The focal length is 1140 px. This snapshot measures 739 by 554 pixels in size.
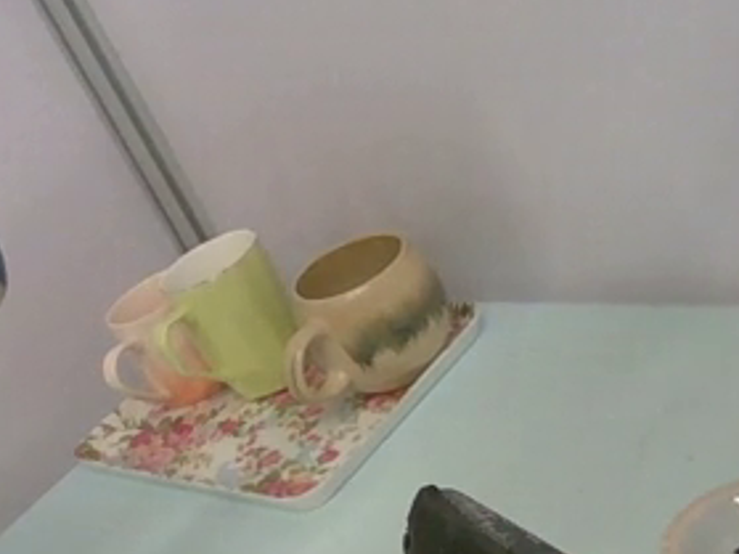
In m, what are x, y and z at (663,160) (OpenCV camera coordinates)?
(0.162, -0.065, 0.709)

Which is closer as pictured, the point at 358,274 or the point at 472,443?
the point at 472,443

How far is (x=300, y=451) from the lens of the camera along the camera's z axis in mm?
783

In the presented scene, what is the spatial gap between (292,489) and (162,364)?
0.201 metres

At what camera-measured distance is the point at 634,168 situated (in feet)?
2.377

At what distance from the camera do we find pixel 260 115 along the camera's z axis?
2.990ft

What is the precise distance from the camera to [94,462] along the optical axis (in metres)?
0.908

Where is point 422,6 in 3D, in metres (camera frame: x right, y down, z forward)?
(0.029, -0.167, 0.752)

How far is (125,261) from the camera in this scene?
103.9cm

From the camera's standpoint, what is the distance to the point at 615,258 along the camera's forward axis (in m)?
0.775

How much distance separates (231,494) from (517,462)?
0.672ft

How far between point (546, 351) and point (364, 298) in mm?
122

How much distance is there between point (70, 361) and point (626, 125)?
0.526m

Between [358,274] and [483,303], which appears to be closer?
[358,274]

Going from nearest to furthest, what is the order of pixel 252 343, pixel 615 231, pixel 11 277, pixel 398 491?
pixel 398 491 → pixel 615 231 → pixel 252 343 → pixel 11 277

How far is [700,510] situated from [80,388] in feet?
2.232

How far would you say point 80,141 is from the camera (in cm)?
100.4

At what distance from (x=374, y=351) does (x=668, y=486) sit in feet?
0.736

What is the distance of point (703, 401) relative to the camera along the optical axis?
65.8cm

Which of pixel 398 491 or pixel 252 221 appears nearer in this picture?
pixel 398 491

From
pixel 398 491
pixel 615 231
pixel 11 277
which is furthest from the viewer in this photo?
pixel 11 277

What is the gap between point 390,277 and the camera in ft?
2.502

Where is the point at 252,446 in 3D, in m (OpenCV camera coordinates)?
(-0.085, 0.122, 0.819)
